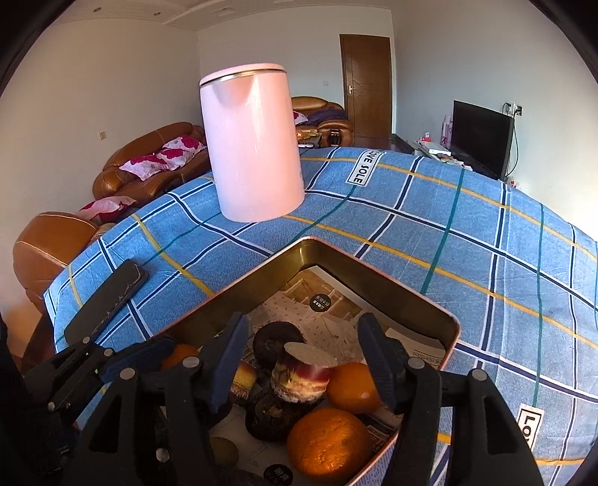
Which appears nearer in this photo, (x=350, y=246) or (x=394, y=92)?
(x=350, y=246)

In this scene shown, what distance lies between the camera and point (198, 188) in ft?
1.208

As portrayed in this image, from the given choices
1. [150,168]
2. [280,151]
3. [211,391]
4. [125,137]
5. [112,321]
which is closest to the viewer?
[211,391]

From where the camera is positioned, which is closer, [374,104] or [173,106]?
[173,106]

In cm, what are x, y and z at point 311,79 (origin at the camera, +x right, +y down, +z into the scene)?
(15.8, -302.9, 303.5)

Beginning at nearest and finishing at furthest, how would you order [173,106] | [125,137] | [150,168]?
[150,168]
[125,137]
[173,106]

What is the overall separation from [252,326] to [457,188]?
1.058 feet

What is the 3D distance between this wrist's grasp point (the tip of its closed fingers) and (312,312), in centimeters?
6.4

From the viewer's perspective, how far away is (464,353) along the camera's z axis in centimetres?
14.1

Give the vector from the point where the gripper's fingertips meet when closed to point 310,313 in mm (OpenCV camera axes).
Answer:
(6, 11, 62)

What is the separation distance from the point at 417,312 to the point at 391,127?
4.490 m

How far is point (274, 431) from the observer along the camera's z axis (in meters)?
0.105

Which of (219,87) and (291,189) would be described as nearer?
(219,87)

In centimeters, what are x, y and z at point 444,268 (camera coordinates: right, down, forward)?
(15.5, 1.2, 21.4)

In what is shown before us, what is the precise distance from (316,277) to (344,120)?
10.818 feet

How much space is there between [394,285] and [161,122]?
12.134 feet

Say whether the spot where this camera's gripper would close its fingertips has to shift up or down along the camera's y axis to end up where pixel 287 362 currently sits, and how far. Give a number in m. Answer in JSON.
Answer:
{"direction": "down", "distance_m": 0.021}

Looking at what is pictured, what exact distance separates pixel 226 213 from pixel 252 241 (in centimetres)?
8.8

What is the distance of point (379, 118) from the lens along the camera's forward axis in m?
3.454

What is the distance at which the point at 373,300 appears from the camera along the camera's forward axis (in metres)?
0.185

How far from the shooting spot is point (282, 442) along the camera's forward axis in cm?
11.2

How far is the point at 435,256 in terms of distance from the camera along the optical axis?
0.752 ft

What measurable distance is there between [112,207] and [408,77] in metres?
3.884

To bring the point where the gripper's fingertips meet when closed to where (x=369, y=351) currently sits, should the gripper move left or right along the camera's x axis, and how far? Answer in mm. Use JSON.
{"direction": "right", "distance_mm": 29}

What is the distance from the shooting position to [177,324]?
14.1cm

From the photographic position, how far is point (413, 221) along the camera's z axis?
27.6cm

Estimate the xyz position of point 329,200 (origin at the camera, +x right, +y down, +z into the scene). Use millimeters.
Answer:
(42, -85, 338)
